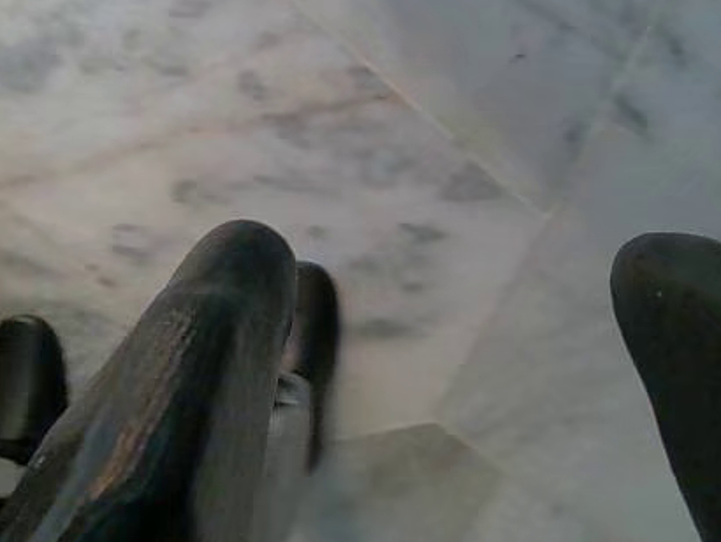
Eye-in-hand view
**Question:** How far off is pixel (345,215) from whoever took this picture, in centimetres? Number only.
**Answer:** 64.6

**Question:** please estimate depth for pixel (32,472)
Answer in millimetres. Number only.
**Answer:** 57

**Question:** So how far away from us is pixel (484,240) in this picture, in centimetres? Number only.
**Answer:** 64.3

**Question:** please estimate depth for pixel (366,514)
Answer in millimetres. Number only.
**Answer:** 668

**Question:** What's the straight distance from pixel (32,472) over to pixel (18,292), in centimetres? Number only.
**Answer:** 67.3

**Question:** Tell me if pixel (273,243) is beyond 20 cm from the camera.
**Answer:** no

